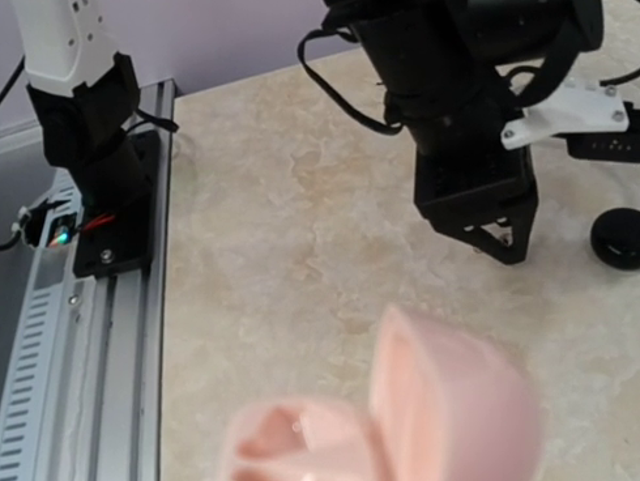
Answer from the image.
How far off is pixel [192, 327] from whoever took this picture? 485 mm
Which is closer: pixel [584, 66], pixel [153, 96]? pixel [584, 66]
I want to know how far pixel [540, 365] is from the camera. 402 mm
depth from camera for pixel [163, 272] 537 mm
